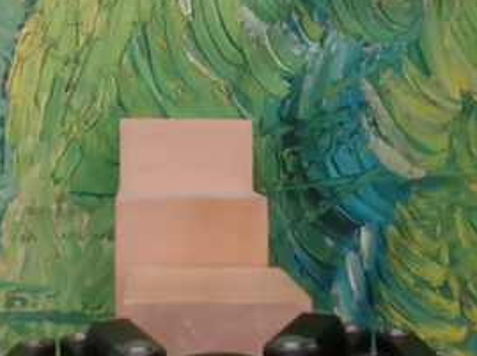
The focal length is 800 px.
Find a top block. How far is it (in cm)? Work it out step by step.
Position in the image: (181, 154)
Edge pixels: (121, 156), (252, 156)
Span in pixels = 252 - 121 = 131 px
Physical span ≈ 5.9 cm
Distance = focal length * physical span / span in pixels = 800 * 5.9 / 131 = 36.0 cm
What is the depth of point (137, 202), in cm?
29.7
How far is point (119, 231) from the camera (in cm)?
29.5
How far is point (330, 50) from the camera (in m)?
0.429
